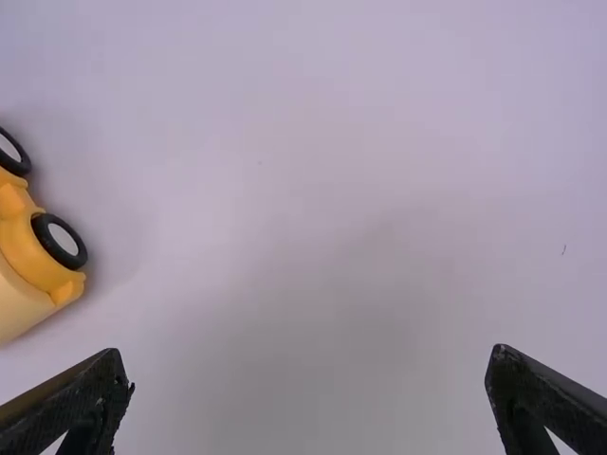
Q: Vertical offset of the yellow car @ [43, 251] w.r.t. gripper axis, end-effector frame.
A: Up 0.6 cm.
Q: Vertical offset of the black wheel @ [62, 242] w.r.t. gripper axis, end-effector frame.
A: Up 0.4 cm.
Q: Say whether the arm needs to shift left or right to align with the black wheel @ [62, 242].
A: Left.
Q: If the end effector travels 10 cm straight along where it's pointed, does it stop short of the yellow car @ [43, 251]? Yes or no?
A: No.
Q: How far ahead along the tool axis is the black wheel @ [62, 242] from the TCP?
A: 6.2 cm.
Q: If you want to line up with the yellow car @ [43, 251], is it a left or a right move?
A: Left.
